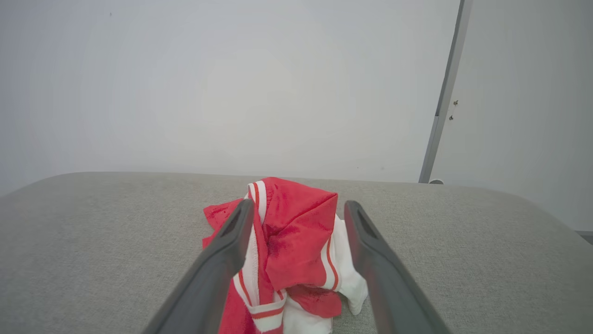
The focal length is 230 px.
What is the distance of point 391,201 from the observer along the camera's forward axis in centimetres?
38.2

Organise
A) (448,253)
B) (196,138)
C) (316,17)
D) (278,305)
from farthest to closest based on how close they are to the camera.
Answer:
(196,138) > (316,17) > (448,253) > (278,305)

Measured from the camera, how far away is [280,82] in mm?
560

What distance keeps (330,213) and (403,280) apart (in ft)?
0.457

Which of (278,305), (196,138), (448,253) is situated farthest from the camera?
(196,138)

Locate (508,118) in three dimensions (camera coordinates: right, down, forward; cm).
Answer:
(53.1, -16.4, 55.7)

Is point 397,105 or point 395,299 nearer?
point 395,299

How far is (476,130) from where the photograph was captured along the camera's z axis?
0.578 metres

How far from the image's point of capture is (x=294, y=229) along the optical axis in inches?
8.02

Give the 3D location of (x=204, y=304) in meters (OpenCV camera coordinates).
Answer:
(-0.026, 0.033, 0.063)

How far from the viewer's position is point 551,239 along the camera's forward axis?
0.293 metres

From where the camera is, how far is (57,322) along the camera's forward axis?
202mm

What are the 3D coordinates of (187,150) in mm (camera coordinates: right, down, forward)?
(-322, -99, 665)

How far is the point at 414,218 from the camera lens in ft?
1.106

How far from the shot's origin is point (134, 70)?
0.567 metres

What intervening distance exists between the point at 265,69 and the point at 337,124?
222 millimetres

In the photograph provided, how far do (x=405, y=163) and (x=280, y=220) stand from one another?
1.746ft

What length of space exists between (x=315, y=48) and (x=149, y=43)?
39.8 cm

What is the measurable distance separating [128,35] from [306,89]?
1.459ft

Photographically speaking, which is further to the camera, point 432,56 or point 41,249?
point 432,56

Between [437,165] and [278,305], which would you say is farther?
[437,165]

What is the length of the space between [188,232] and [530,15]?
2.575 ft

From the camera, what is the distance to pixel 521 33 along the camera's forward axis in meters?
0.470
